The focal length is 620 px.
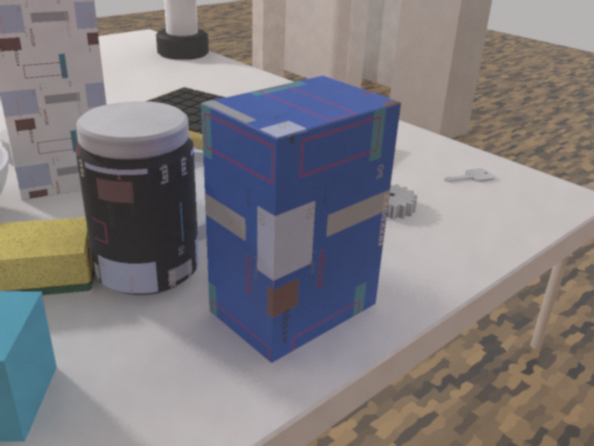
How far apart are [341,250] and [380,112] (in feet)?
0.290

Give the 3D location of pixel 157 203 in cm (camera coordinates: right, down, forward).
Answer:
(-9.1, -1.3, 40.3)

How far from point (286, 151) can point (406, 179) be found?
1.081 feet

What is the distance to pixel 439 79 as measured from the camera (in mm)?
2785

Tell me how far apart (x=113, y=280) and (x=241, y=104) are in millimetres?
165

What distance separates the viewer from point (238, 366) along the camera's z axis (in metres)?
0.382

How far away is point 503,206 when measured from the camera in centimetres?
58.3

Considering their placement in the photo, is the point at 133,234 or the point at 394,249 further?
the point at 394,249

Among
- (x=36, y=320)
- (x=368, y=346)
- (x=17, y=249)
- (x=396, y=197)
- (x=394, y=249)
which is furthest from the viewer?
(x=396, y=197)

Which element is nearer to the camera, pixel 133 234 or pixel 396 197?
pixel 133 234

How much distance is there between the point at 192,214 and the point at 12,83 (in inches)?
8.16

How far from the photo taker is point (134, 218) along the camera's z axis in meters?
0.403

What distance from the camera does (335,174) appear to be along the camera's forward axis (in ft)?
1.157

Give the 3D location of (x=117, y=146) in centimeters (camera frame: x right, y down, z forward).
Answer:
(-11.1, -4.7, 38.1)

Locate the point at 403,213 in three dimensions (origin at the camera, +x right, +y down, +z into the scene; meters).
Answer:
(0.095, -0.009, 0.551)

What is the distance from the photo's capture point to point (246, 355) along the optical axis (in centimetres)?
39.1

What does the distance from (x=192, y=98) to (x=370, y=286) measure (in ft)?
1.421

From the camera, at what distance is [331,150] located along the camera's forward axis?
1.122ft

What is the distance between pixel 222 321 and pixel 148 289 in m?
0.059

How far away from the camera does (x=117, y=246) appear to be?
415 mm

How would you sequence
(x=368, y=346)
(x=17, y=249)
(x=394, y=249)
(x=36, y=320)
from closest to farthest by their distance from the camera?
(x=36, y=320) → (x=368, y=346) → (x=17, y=249) → (x=394, y=249)

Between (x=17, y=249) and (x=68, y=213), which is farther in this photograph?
(x=68, y=213)

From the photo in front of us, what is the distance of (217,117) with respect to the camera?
345mm
